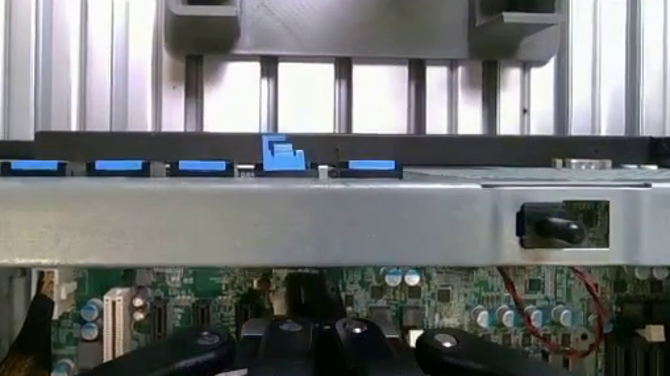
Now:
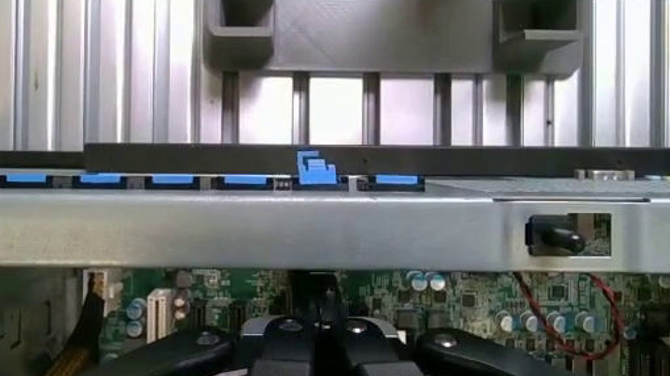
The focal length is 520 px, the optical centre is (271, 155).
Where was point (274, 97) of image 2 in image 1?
[240, 83]
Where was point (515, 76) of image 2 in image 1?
[491, 63]
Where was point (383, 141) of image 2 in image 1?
[356, 129]
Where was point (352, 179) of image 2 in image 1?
[323, 168]
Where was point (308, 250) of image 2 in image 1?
[272, 244]
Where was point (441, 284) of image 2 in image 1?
[416, 279]
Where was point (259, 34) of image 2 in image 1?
[225, 13]
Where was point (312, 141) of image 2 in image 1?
[281, 129]
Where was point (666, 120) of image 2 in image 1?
[641, 108]
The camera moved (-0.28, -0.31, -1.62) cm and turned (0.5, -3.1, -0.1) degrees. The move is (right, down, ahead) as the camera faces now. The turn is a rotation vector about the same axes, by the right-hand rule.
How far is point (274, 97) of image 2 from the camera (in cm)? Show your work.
In image 1: (240, 83)
Lens distortion: small
With the camera's turn undone = (240, 83) rotated by (-0.5, 3.1, 0.1) degrees = (268, 88)
Parallax in y = 88 - 97 = -9 px, too small to triangulate
Depth by eye ≈ 29.1 cm
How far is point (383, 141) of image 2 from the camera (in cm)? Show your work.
In image 1: (356, 129)
Lens distortion: small
With the camera's turn undone = (356, 129) rotated by (-0.5, 3.1, 0.1) degrees = (385, 133)
Parallax in y = 133 - 141 = -8 px, too small to triangulate
Depth by eye ≈ 28.9 cm
